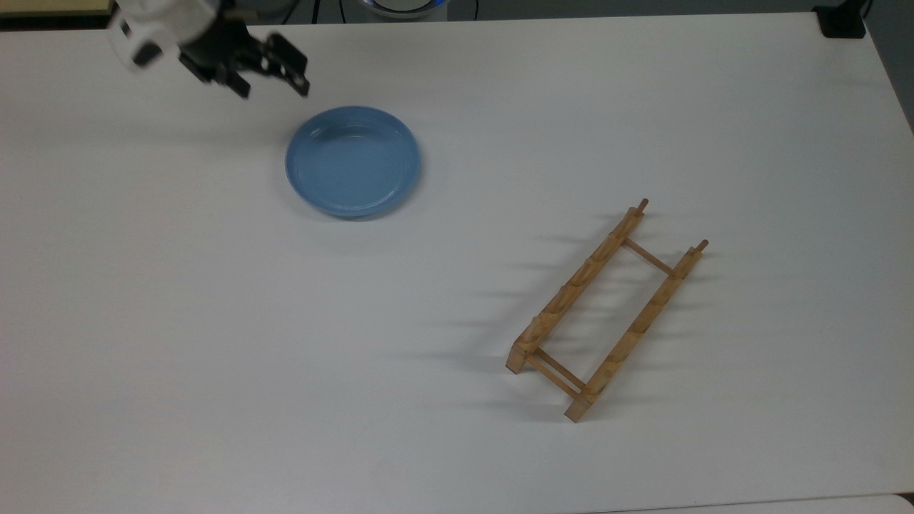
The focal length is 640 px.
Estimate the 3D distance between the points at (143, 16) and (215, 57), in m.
0.09
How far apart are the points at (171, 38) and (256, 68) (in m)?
0.11
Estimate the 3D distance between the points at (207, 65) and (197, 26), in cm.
6.7
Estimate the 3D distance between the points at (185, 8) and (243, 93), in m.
0.21
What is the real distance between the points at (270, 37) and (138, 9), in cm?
14.4
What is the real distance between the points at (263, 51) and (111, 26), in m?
0.16
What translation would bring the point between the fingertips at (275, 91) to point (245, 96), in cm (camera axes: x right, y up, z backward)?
-4.3, -0.5, -0.9
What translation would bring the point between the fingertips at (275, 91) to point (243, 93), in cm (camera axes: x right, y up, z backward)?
-4.4, -0.2, -0.7
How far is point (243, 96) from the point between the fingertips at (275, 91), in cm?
4.5
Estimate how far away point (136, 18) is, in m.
0.64
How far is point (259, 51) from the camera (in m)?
0.74
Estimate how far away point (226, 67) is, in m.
0.76
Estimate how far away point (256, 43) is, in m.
0.74
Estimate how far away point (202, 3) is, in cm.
65.4
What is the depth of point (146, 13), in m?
0.63
